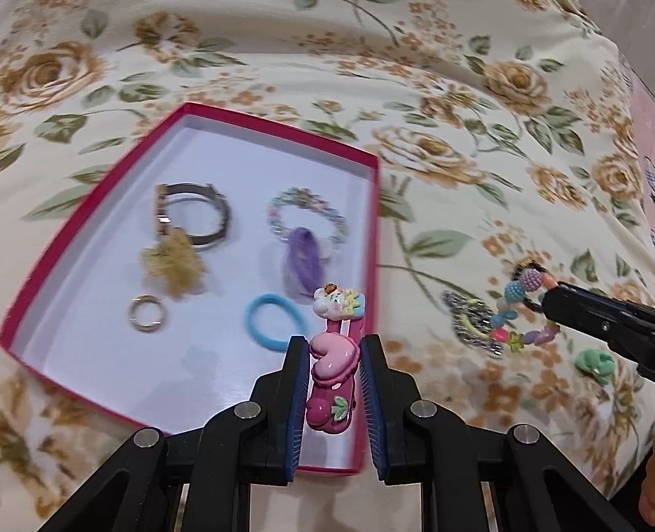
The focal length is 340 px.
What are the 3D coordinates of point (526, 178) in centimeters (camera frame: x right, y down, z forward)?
(30.4, -13.4, 44.1)

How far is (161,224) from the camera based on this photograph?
0.704 ft

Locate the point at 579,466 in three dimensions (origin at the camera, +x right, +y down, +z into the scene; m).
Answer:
(0.190, 0.154, 0.168)

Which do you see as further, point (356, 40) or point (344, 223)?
point (356, 40)

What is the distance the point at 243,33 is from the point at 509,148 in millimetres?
470

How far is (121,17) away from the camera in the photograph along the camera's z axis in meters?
0.308

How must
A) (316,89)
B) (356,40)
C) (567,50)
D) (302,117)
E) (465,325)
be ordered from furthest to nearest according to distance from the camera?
(567,50)
(356,40)
(316,89)
(302,117)
(465,325)

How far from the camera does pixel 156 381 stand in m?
0.166

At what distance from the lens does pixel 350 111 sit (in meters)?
0.403

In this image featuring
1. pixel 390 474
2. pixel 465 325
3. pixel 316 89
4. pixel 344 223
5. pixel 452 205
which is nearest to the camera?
pixel 390 474

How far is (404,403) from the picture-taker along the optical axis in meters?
0.083

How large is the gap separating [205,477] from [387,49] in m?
0.614

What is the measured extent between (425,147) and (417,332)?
0.260m

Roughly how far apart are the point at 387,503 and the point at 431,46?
65.0 centimetres

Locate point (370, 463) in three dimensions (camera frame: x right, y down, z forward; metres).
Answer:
(0.024, 0.113, 0.168)

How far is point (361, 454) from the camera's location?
154mm

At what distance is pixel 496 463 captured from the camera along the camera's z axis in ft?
0.206

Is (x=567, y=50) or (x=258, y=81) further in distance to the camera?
(x=567, y=50)

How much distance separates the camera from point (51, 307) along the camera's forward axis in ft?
0.536

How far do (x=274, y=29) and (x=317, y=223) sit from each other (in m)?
0.359

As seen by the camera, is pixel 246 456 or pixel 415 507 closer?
pixel 246 456

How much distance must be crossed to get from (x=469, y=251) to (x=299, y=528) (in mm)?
271

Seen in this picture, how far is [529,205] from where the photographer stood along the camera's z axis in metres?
0.379
